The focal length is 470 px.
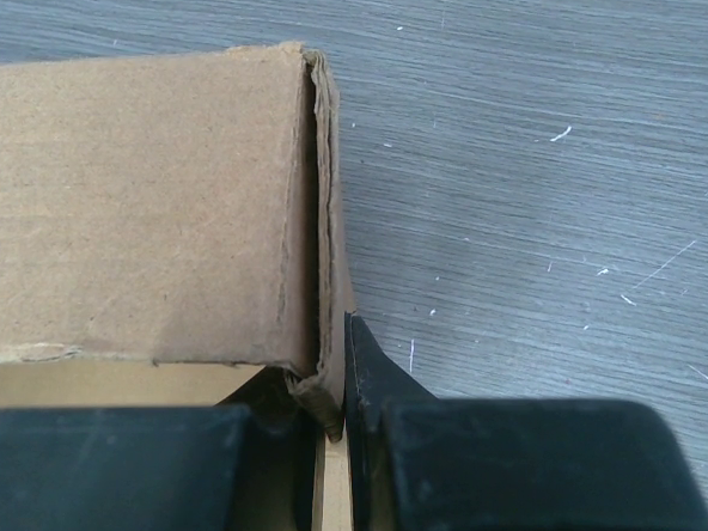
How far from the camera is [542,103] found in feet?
0.797

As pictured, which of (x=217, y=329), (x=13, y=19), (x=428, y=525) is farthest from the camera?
(x=13, y=19)

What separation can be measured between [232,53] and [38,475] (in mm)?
74

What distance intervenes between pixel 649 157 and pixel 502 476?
0.256 m

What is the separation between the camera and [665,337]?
9.16 inches

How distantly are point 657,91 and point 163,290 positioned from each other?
26.3cm

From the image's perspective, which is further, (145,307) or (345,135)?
(345,135)

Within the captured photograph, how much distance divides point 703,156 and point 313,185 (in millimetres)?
237

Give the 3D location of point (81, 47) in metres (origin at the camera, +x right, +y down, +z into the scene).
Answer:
(-0.161, -0.129, 0.270)

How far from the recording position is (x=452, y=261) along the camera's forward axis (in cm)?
24.4

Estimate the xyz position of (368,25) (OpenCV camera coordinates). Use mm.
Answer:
(8, -130, 253)

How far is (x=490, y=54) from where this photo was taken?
9.71 inches

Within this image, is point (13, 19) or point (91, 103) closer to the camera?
point (91, 103)

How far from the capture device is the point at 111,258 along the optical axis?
70 millimetres

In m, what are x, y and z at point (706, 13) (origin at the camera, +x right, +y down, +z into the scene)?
(0.175, -0.125, 0.237)

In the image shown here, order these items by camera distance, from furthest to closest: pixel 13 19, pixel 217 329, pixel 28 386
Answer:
pixel 13 19 → pixel 28 386 → pixel 217 329

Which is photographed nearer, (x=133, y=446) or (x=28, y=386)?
(x=133, y=446)

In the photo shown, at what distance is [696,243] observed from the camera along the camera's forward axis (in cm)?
23.3

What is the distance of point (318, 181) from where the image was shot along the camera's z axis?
8.5 centimetres

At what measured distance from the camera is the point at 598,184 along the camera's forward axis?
0.239 metres

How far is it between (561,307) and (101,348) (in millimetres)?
222

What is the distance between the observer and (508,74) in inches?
9.65

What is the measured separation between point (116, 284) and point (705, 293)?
10.36 inches
